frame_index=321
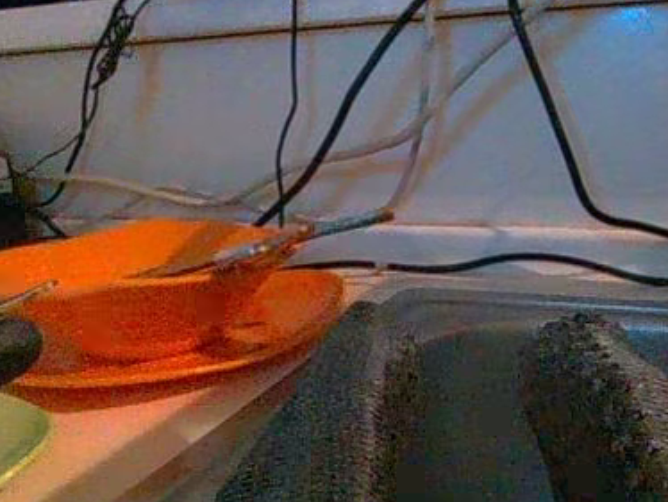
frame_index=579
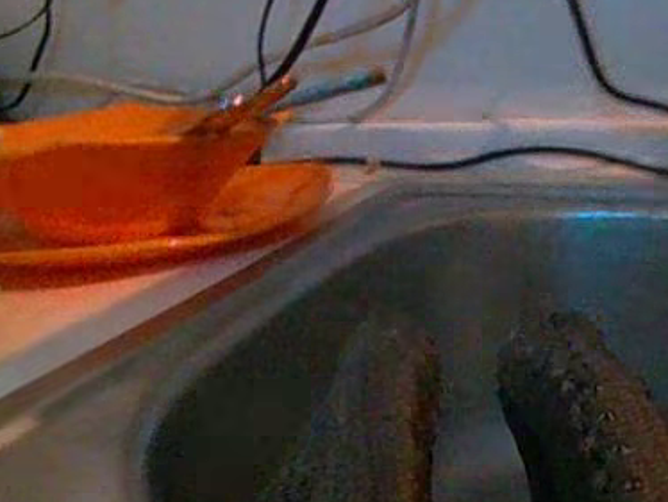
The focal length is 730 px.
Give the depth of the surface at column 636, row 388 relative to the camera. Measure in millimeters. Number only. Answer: 73
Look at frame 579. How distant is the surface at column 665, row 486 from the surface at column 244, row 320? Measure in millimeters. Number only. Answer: 242
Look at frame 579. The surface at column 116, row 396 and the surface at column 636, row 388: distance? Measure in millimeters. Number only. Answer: 186
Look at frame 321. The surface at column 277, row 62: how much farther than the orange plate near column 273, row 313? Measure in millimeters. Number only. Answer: 131
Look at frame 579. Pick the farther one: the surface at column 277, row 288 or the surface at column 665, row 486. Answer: surface at column 277, row 288
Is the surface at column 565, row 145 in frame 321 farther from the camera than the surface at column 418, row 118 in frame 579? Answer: no
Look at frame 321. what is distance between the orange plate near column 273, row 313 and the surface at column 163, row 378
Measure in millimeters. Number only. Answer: 106
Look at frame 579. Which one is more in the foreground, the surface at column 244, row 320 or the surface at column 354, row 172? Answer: surface at column 244, row 320
